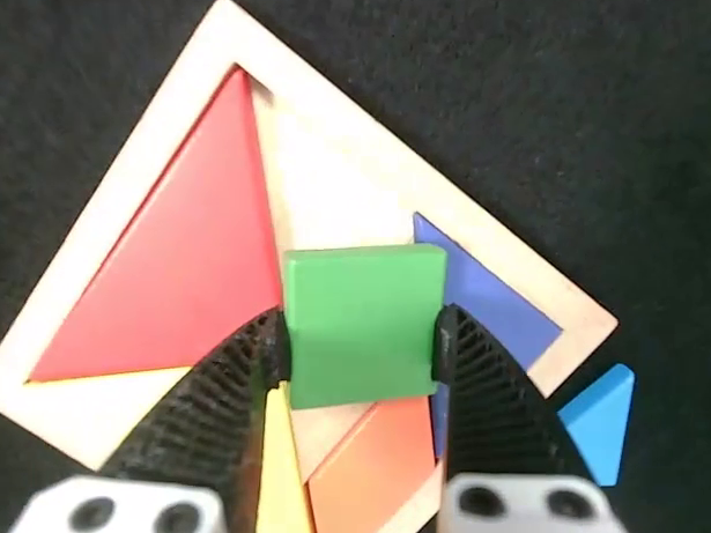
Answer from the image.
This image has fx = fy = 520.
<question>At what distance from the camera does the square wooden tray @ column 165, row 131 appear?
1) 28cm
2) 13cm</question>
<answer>2</answer>
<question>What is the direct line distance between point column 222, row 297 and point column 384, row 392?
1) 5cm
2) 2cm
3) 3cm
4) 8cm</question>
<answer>1</answer>
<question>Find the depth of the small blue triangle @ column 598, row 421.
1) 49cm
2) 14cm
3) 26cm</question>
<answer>2</answer>
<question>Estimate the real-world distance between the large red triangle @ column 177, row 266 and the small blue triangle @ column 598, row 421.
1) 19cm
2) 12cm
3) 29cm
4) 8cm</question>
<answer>2</answer>
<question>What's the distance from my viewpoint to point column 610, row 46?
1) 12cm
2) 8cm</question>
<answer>1</answer>
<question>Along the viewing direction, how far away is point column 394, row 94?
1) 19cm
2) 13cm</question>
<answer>2</answer>
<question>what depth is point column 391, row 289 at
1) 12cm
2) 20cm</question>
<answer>1</answer>
